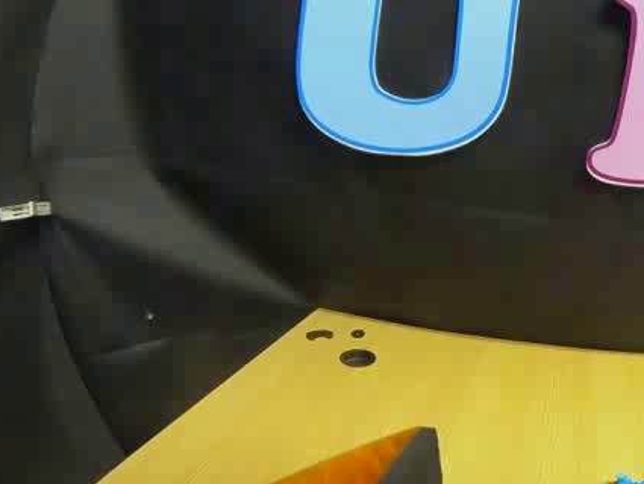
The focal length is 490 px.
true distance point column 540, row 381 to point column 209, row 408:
452 mm.
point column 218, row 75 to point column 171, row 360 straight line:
518 mm.
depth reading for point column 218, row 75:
721 mm.
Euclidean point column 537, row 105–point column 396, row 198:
237 mm.
